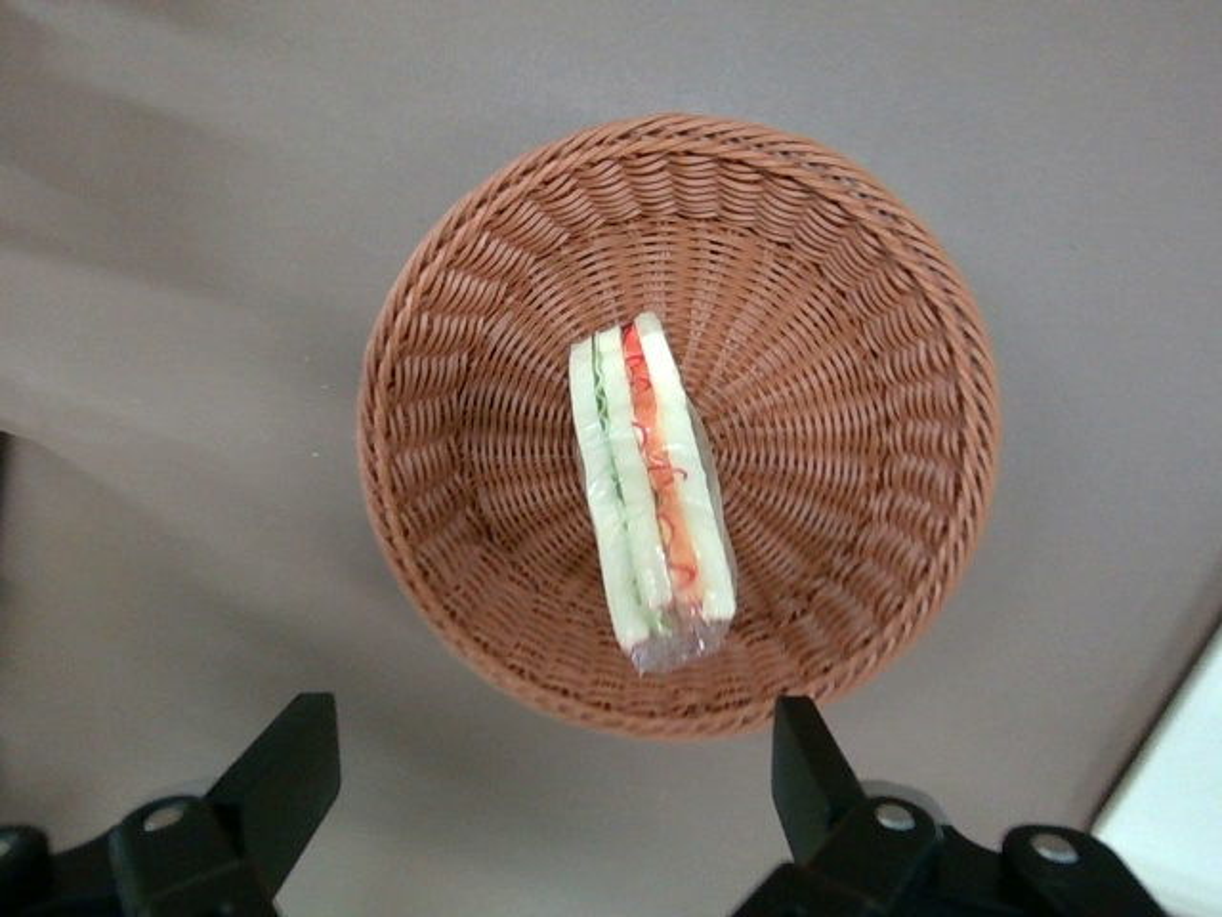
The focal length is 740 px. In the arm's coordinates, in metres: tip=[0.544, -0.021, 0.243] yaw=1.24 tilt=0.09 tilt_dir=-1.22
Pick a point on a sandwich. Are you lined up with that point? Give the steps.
Sandwich: at (650, 495)
Spot straight below the gripper: (607, 522)
Gap right in the image: about 0.017 m
Gap up in the image: about 0.010 m
Image right, in the arm's axes = (cos(yaw), sin(yaw)) = (cos(1.24), sin(1.24)) = (0.325, 0.946)
Image up, in the arm's axes = (-sin(yaw), cos(yaw)) = (-0.946, 0.325)
Move = gap right * image right + gap up * image up = 0.017 * (0.325, 0.946) + 0.010 * (-0.946, 0.325) = (-0.004, 0.019) m
Target = tip + move = (0.544, -0.021) + (-0.004, 0.019) = (0.540, -0.002) m
Distance to move = sqrt((-0.004)^2 + 0.019^2) = 0.019 m
Lined up (within 0.02 m)? 0.019 < 0.02, so yes
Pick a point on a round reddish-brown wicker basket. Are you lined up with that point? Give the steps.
Round reddish-brown wicker basket: at (842, 249)
Spot straight below the gripper: (607, 522)
Gap right in the image: about 0.102 m
Gap up in the image: about 0.108 m
Image right, in the arm's axes = (cos(yaw), sin(yaw)) = (cos(1.24), sin(1.24)) = (0.325, 0.946)
Image up, in the arm's axes = (-sin(yaw), cos(yaw)) = (-0.946, 0.325)
Move = gap right * image right + gap up * image up = 0.102 * (0.325, 0.946) + 0.108 * (-0.946, 0.325) = (-0.069, 0.132) m
Target = tip + move = (0.544, -0.021) + (-0.069, 0.132) = (0.475, 0.111) m
Distance to move = sqrt((-0.069)^2 + 0.132^2) = 0.149 m
Lined up (within 0.02 m)? 0.149 >= 0.02, so no
